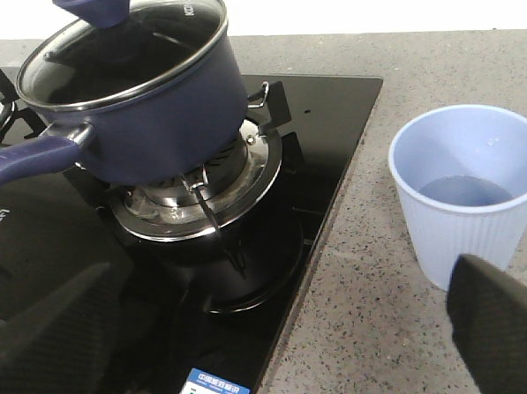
Is the pale blue ribbed plastic cup at (473, 191) on the gripper's right or left side? Answer: right
How far is the pale blue ribbed plastic cup at (473, 191) in front of your fingers, counting only the gripper's forward direction? Answer: 16.5 cm
